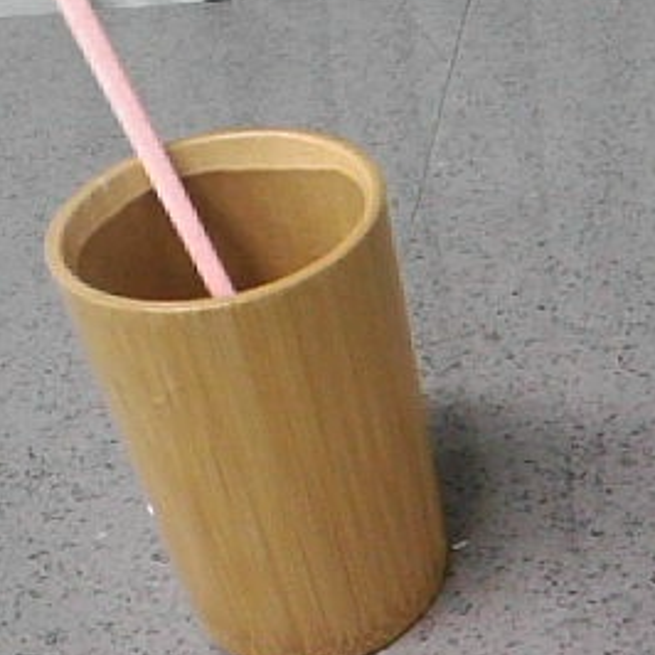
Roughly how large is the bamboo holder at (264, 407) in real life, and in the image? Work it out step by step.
Physical span ≈ 14.9 cm
Opposite edges: (181, 140), (391, 640)
Apparent span = sqrt((391 - 181)^2 + (640 - 140)^2) = 542 px
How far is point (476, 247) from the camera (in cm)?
50.0
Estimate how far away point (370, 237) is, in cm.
28.3
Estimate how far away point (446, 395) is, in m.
0.431
